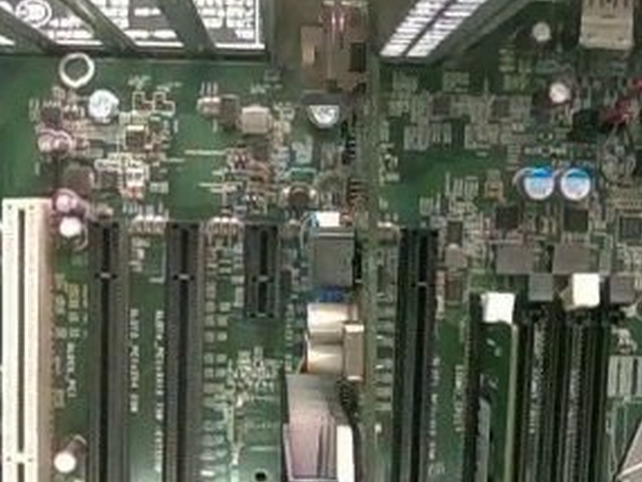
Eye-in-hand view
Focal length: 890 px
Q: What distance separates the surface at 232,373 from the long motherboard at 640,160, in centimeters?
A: 12.2 cm
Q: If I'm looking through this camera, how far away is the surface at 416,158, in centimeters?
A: 23.6 cm
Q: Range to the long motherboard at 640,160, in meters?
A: 0.238 m
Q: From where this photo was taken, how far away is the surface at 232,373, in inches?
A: 9.3 in
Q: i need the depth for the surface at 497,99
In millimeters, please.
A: 235 mm
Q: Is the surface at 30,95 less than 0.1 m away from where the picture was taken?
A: no
